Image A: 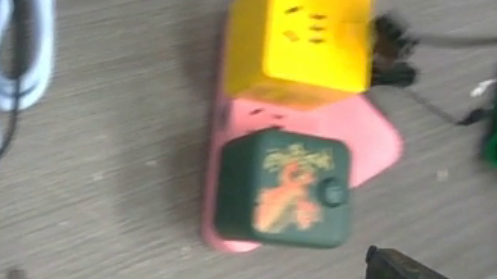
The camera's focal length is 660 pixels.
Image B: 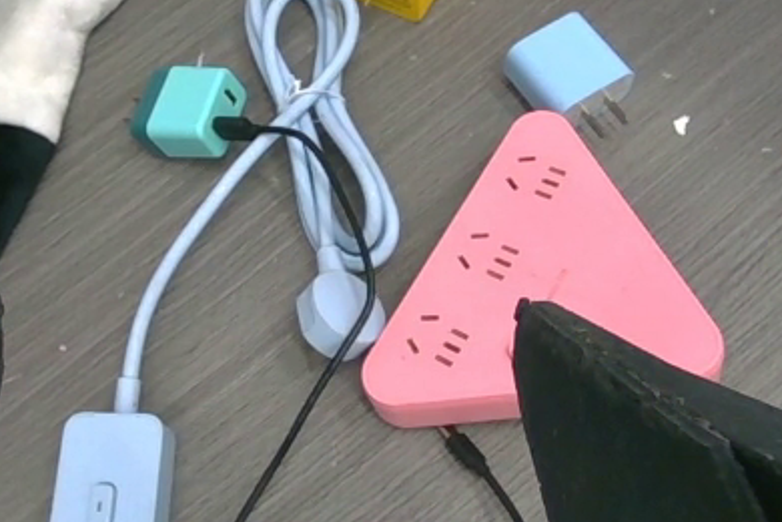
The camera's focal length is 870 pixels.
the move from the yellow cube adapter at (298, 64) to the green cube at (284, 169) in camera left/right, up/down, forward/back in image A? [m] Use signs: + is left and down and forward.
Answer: [0.008, 0.053, -0.006]
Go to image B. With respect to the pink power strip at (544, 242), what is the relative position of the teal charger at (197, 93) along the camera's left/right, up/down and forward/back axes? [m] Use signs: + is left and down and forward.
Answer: [0.146, -0.069, 0.062]
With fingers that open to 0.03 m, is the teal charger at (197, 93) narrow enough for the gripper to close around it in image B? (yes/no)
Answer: No
